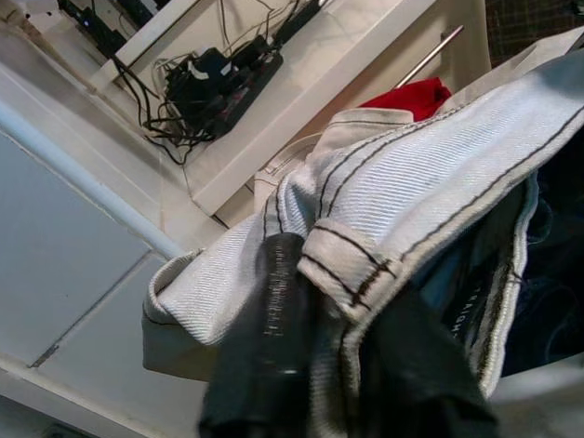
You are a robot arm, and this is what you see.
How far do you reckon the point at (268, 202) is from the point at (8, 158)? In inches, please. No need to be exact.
7 inches
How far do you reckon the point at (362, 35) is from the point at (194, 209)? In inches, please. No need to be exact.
12 inches
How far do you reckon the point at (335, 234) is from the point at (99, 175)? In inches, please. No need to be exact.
9 inches
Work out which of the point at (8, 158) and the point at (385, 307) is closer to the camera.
The point at (385, 307)
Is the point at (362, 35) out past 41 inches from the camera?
Nope
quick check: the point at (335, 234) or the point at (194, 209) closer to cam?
The point at (335, 234)
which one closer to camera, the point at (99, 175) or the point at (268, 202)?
The point at (268, 202)
